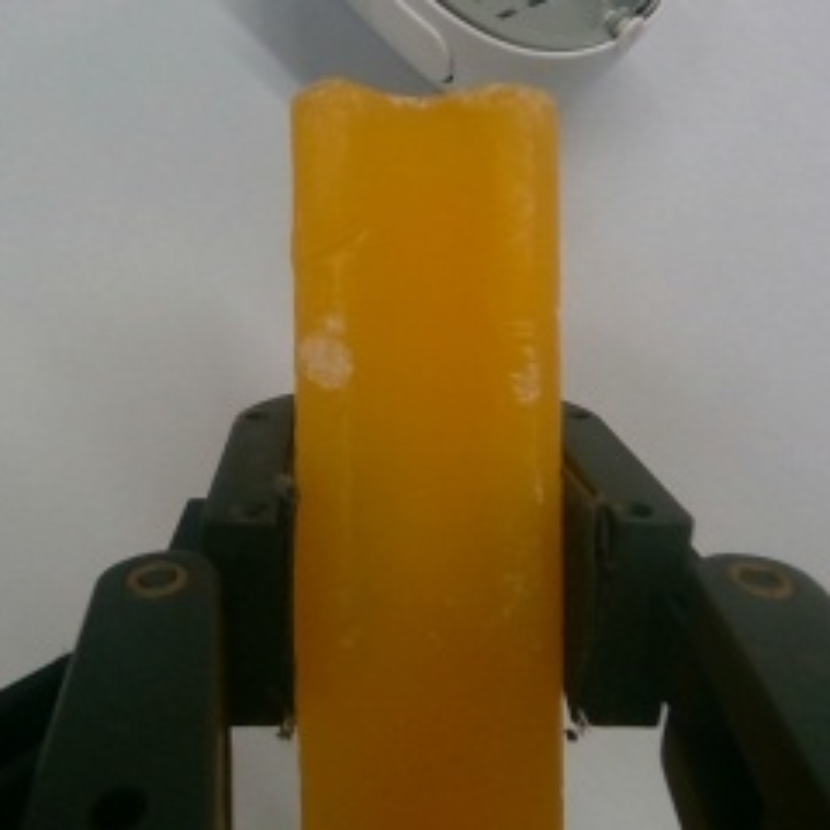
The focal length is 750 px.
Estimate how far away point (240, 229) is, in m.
0.236
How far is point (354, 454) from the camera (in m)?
0.086
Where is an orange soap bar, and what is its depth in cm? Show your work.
Position in the image: (427, 447)
Endpoints: (295, 456), (558, 456)
Span in pixels = 558 - 295 = 263 px
Real span: about 3.0 cm
Distance = focal length * real span / span in pixels = 750 * 3.0 / 263 = 8.6 cm
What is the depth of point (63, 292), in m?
0.230
